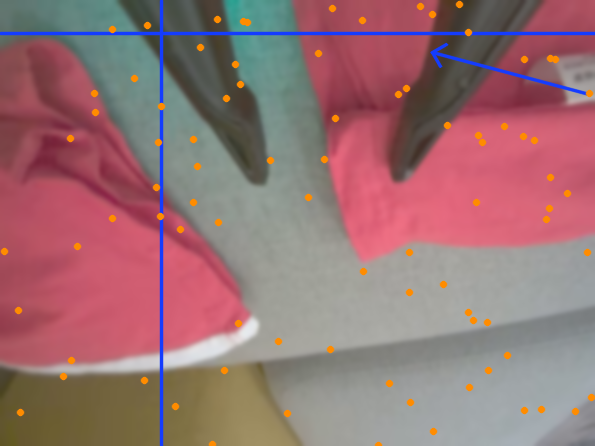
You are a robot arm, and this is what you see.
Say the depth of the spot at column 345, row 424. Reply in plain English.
Depth: 44.6 centimetres.
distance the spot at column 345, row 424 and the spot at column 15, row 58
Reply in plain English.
About 50.9 centimetres, straight-line.
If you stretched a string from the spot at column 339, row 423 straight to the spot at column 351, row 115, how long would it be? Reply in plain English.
They're about 47.2 centimetres apart.
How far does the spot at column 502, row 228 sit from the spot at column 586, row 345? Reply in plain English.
Around 38.9 centimetres, point to point.
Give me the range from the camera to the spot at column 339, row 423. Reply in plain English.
44.5 centimetres or so.
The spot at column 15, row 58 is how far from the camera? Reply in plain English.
Estimated at 9.4 centimetres.
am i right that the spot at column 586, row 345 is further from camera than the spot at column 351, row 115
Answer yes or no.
Yes
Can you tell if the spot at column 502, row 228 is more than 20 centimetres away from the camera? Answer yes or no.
No
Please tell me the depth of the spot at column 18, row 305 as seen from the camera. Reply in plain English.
That's 13.5 centimetres.
